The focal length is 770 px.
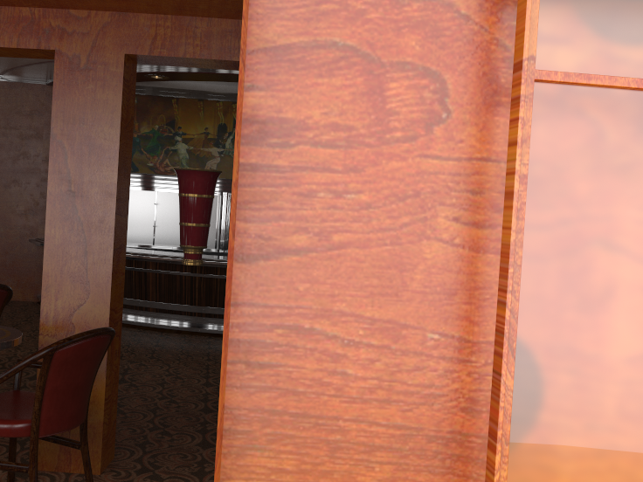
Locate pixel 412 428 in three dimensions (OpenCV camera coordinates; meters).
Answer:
(0.16, 0.32, 1.33)

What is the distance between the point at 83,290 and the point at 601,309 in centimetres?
296

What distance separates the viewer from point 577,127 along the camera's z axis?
4.06 feet

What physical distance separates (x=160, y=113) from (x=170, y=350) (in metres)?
5.23

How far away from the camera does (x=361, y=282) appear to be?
1.31 metres

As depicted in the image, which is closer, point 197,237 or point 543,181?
point 543,181

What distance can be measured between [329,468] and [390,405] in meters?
0.15

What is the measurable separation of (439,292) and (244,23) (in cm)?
55

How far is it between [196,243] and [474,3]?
4.87 metres

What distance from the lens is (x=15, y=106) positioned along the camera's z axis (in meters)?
12.4

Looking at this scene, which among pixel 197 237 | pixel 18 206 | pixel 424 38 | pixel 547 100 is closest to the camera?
pixel 547 100

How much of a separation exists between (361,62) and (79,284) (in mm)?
2784

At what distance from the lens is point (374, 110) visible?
1.30m

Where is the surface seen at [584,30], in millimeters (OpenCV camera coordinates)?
(416, -334, 1231)

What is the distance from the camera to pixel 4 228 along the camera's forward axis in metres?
12.5

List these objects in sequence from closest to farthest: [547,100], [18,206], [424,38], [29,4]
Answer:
[547,100], [424,38], [29,4], [18,206]

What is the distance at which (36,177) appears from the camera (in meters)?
12.5

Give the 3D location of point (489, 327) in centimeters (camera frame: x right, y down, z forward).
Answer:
(29, 15, 134)

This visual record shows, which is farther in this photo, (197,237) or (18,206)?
(18,206)

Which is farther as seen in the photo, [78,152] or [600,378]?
[78,152]

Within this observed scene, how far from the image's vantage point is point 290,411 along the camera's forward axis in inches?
51.8

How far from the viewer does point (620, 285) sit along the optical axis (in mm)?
1259

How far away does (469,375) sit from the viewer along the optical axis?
134cm
